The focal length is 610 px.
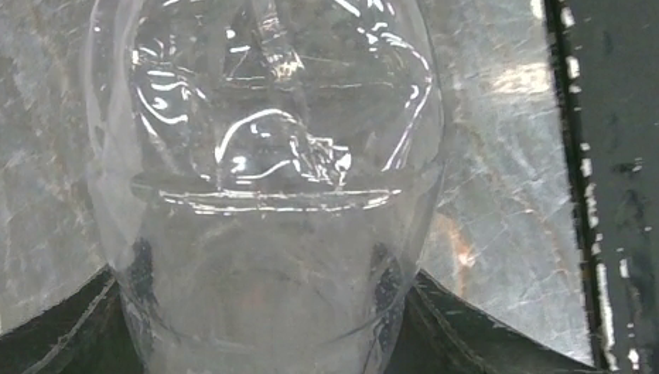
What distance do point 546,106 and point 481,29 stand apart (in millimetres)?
42

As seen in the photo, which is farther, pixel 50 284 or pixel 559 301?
pixel 50 284

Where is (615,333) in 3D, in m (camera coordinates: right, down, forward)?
(0.110, 0.057, 0.248)

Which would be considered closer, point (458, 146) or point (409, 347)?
point (409, 347)

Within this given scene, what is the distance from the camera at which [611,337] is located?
0.814ft

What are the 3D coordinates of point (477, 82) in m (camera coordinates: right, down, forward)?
(0.061, -0.044, 0.263)

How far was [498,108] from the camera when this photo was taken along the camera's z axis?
261mm

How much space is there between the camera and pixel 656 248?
0.813 ft

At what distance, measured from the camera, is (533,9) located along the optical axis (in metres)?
0.262

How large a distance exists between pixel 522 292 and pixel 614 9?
120mm

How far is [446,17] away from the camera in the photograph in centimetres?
26.7

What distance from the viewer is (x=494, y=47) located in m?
0.263

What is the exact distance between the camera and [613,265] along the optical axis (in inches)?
9.84

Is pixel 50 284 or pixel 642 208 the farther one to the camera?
pixel 50 284

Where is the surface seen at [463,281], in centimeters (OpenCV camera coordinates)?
(5.4, 3.9, 25.8)

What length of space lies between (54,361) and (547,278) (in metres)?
0.215

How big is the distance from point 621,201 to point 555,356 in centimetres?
18.3

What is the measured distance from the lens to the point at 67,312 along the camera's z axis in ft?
0.323

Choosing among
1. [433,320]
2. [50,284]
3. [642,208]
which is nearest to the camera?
[433,320]

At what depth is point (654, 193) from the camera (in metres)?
0.249

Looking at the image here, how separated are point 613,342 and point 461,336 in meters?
0.183

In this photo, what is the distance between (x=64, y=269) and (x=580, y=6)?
25.9cm

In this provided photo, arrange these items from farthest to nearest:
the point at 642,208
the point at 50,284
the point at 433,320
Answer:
the point at 50,284 > the point at 642,208 > the point at 433,320
